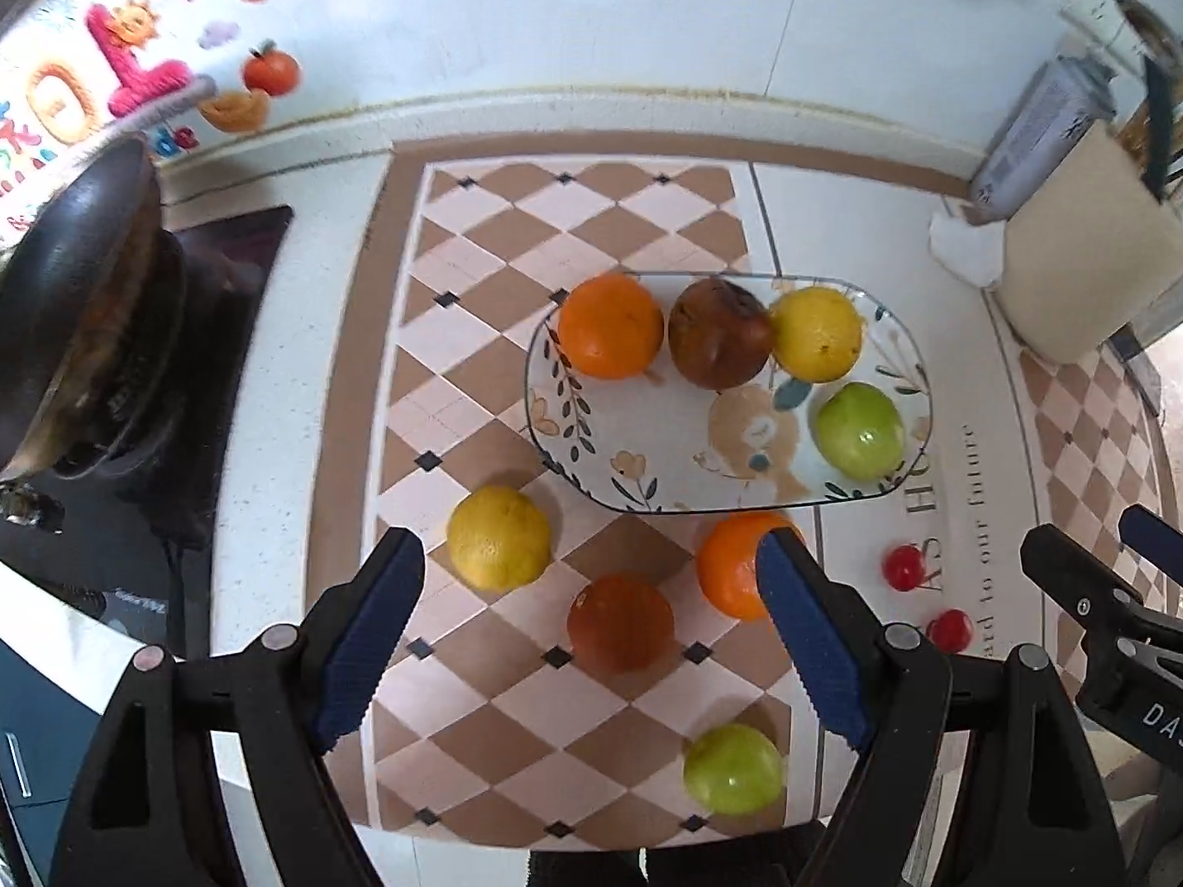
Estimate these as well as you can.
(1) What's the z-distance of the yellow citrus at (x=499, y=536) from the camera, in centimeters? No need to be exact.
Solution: 25 centimeters
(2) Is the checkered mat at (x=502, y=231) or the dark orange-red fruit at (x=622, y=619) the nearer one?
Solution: the dark orange-red fruit
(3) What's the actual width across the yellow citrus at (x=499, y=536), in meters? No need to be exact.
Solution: 0.06 meters
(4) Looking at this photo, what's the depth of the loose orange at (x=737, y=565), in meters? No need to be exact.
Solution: 0.24 meters
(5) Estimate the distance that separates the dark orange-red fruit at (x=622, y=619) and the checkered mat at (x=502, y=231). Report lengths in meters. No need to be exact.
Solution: 0.29 meters
